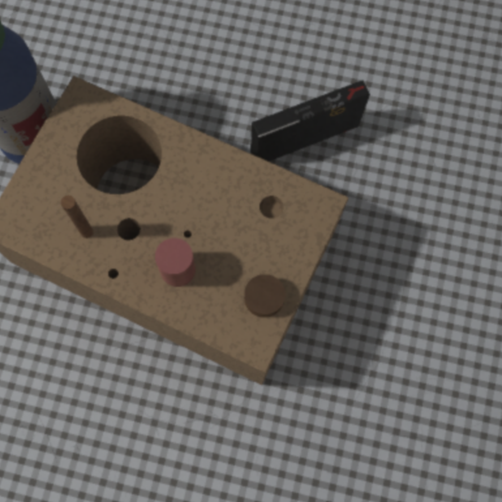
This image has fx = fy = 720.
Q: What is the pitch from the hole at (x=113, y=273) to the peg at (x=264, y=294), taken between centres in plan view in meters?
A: 0.08m
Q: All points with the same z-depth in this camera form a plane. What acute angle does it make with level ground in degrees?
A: 17°
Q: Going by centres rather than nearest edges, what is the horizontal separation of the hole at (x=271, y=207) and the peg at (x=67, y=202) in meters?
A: 0.09m
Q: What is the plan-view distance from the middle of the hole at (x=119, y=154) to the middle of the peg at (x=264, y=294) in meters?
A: 0.11m
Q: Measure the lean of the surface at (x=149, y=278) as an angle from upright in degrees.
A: 90°
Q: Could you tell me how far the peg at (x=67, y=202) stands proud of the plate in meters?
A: 0.04m
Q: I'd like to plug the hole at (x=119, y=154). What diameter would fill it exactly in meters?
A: 0.04m
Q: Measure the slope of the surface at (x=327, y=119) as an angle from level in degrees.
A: 90°
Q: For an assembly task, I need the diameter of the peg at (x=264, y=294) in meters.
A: 0.02m
